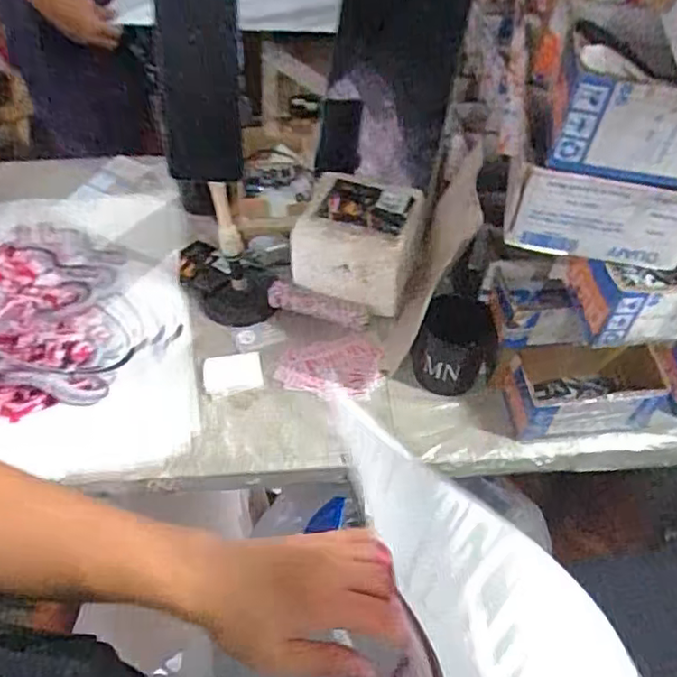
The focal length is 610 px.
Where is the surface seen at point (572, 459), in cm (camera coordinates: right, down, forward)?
(28.0, 14.6, 71.2)

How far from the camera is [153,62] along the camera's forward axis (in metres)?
0.778

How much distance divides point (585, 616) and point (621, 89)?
13.78 inches

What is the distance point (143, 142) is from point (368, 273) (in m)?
1.045

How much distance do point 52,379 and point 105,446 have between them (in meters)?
0.131

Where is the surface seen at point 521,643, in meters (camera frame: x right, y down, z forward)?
(0.081, 0.135, 0.256)

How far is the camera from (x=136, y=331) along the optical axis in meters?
0.831

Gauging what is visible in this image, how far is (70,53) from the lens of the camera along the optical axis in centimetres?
140.5

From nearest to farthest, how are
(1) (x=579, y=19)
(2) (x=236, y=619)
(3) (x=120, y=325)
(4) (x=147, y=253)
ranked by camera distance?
(2) (x=236, y=619) < (1) (x=579, y=19) < (3) (x=120, y=325) < (4) (x=147, y=253)

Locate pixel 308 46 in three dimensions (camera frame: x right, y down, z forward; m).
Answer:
(-0.060, -0.578, 1.287)

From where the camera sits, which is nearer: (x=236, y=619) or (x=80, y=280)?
(x=236, y=619)

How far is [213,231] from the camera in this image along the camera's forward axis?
0.994 m

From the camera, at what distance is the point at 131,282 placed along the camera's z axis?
0.901 m

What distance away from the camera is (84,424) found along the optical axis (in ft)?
2.375

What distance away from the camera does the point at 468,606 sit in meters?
0.268

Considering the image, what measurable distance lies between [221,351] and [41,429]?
9.24 inches

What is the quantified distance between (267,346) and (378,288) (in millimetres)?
164

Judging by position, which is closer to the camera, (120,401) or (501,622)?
(501,622)

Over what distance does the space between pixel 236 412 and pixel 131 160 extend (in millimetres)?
545

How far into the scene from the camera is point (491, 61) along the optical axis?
0.788 m

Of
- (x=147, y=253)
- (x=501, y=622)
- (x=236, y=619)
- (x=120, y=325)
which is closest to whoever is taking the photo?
(x=501, y=622)

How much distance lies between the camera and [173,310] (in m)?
0.856

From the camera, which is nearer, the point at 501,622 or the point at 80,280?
the point at 501,622
